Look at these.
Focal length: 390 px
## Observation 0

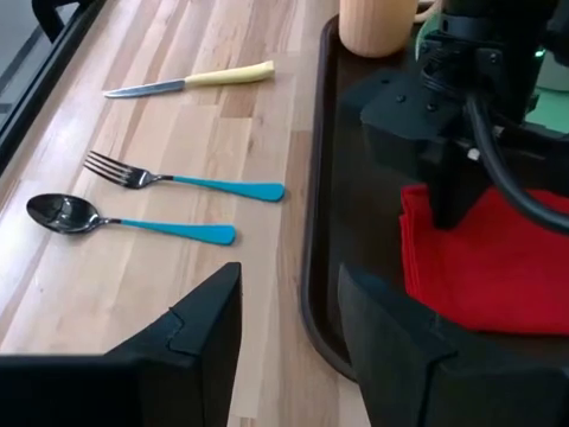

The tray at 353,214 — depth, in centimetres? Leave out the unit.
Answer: 34.3
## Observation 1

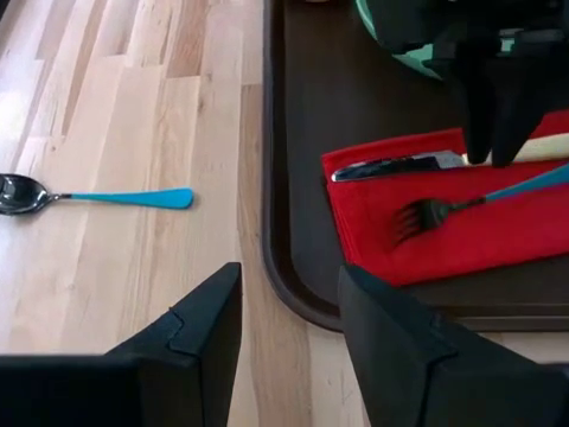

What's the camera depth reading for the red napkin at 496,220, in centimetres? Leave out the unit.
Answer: 29.6
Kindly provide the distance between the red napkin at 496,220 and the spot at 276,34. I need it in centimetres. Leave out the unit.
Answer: 27.7
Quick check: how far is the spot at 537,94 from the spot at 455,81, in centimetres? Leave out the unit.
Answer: 4.5
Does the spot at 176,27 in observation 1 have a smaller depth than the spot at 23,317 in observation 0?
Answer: No
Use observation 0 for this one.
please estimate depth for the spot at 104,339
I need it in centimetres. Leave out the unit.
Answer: 29.6
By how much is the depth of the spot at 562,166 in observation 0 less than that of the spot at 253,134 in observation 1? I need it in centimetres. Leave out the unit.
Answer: 15.8
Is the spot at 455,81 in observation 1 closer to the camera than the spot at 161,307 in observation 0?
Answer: Yes
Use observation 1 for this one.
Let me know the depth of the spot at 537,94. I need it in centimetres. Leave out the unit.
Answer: 22.8
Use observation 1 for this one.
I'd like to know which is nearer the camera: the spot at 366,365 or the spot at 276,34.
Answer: spot at 366,365
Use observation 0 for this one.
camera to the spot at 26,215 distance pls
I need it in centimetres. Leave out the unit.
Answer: 36.9
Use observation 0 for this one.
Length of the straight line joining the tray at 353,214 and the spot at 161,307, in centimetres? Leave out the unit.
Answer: 18.2
